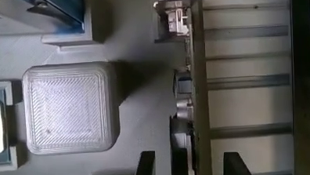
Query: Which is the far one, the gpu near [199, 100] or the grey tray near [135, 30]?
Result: grey tray
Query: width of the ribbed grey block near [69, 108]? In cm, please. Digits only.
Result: 2.9
